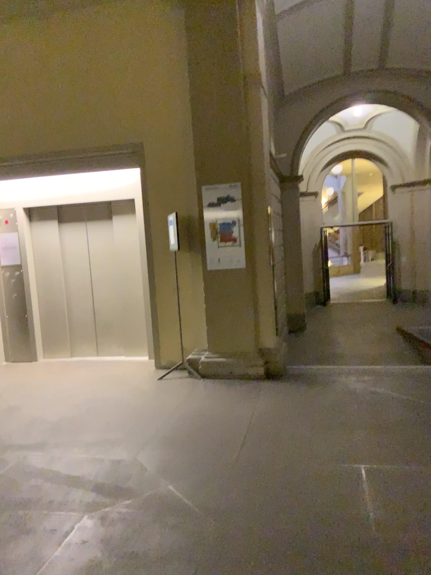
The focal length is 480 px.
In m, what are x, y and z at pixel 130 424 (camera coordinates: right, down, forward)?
(-0.68, 1.16, 3.85)

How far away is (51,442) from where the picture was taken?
3.58m

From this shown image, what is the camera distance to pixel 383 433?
3.37 m

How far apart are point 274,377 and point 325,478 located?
210cm

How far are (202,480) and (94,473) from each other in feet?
2.36

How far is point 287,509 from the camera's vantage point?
98.8 inches

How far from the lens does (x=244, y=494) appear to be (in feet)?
8.81

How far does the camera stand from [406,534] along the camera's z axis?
7.40ft

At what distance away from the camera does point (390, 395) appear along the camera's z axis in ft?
13.5

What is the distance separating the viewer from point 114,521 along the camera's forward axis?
8.24 ft

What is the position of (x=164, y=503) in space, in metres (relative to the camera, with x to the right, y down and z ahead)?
(-0.28, 1.24, 2.65)

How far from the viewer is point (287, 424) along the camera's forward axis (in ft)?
12.0

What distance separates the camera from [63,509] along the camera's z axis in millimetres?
2656

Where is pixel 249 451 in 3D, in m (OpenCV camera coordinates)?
(0.23, 1.15, 3.22)
